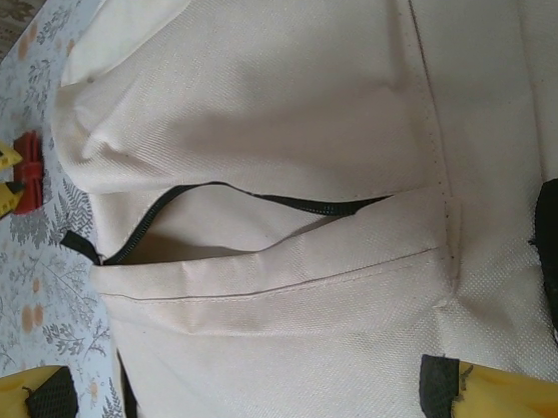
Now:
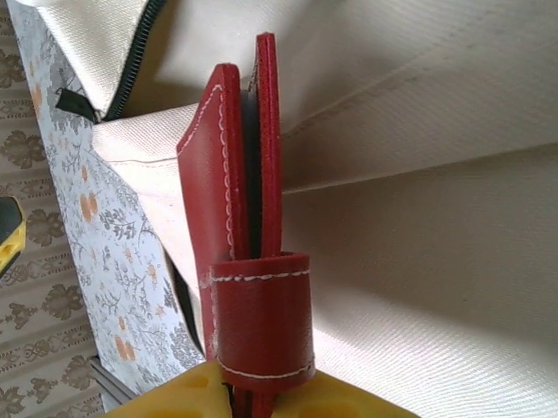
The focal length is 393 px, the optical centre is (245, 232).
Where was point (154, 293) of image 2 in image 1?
[91, 412]
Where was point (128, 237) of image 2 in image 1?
[73, 353]
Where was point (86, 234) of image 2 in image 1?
[20, 345]
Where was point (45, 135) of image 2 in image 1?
out of view
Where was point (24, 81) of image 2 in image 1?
out of view
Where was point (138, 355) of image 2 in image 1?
out of view
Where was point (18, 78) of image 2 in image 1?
out of view
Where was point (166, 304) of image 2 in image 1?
out of view
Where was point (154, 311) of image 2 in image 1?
out of view
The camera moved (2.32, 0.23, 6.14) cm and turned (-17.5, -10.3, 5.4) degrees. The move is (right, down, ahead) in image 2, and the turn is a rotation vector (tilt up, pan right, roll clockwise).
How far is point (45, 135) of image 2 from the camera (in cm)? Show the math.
In image 1: out of view, so can't triangulate
Depth by eye ≈ 60.8 cm
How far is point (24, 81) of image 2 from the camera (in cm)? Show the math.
In image 1: out of view, so can't triangulate
Depth by eye ≈ 68.6 cm
